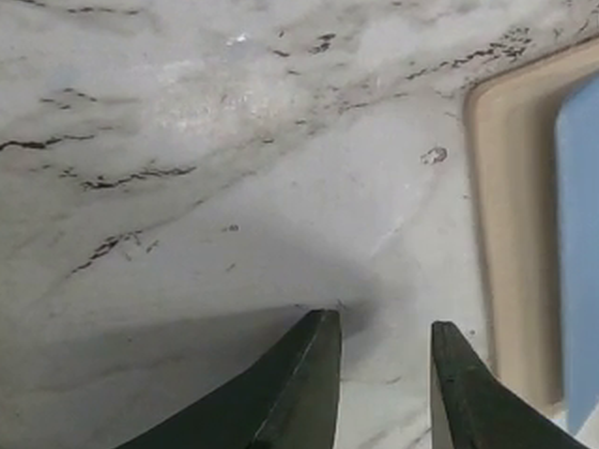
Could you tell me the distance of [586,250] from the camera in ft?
0.555

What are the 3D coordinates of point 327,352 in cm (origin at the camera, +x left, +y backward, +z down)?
(-0.5, -13.8, 2.4)

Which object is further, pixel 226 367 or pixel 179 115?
pixel 226 367

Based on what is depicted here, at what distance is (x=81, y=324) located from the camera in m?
0.128

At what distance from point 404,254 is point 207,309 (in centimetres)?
4.4

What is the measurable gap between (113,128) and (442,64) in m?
0.063

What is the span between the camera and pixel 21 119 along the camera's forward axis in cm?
11.3

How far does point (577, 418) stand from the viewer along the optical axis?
189mm

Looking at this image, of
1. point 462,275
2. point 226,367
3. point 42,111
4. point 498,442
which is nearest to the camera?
point 498,442

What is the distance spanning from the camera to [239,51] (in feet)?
0.405

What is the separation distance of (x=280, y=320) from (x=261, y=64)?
0.165ft

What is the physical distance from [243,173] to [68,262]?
0.104ft

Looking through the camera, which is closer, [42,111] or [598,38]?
[42,111]

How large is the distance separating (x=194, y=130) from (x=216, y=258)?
2.4 cm

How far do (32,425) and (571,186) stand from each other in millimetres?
118

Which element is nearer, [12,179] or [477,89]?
[12,179]

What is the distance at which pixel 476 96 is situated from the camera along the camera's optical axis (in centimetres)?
14.8

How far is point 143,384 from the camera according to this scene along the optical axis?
0.453 feet

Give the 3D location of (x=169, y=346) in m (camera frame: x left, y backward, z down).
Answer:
(0.023, -0.138, 0.022)

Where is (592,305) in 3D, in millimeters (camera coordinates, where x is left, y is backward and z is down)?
(-74, -177, 20)

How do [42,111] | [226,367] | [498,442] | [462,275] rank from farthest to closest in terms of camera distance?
[462,275]
[226,367]
[42,111]
[498,442]

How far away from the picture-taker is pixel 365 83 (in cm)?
13.6

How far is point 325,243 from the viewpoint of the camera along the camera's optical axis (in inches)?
5.73
